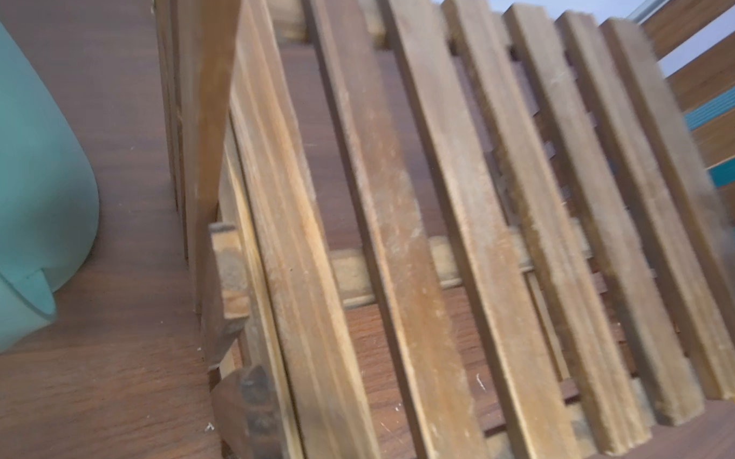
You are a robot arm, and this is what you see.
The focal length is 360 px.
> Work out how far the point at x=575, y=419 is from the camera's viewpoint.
I'd say 15.9 centimeters.
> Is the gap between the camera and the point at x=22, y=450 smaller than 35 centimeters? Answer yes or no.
Yes.
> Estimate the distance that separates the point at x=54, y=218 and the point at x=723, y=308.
Best guess: 35.9 centimeters.
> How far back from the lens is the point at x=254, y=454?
Its depth is about 8.0 centimeters.
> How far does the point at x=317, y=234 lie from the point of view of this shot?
12.1 centimeters.
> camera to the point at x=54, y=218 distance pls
The point at x=54, y=218 sits about 17.0 centimeters away.
